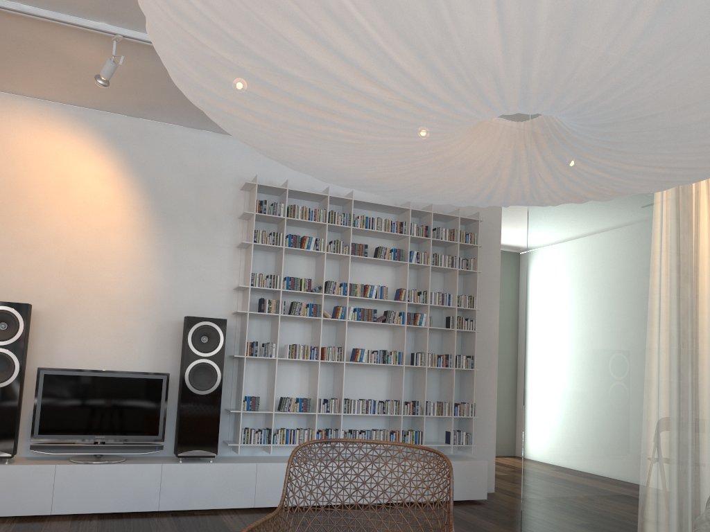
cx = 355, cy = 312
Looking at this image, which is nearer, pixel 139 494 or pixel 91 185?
pixel 139 494

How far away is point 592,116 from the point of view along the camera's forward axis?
3.50 ft

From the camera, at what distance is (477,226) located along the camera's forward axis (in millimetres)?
5339

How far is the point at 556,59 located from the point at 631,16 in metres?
0.11

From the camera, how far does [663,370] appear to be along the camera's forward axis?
224cm

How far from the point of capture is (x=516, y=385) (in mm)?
8294

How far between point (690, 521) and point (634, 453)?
12.2 inches

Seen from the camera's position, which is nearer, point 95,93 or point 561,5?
point 561,5

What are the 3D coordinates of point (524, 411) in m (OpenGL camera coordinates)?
(0.82, -0.48, -2.95)

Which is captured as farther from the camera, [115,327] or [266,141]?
[115,327]

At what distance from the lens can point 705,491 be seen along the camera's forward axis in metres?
2.04

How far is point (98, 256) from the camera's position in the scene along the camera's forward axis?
436 cm

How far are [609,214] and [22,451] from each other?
386 centimetres

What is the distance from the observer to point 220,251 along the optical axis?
4687mm

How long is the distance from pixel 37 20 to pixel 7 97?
1153mm

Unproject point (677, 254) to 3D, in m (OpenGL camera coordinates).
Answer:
(1.17, 0.21, -2.22)

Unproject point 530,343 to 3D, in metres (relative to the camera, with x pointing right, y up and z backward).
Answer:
(0.85, -0.15, -2.95)

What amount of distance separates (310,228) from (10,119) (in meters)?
2.25

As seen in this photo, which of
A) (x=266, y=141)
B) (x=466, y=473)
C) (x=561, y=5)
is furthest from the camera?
(x=466, y=473)

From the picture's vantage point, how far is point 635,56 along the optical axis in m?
0.86

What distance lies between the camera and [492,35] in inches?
32.9

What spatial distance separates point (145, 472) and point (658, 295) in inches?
128

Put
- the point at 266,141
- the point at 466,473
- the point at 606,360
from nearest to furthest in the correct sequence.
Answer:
the point at 266,141 < the point at 606,360 < the point at 466,473
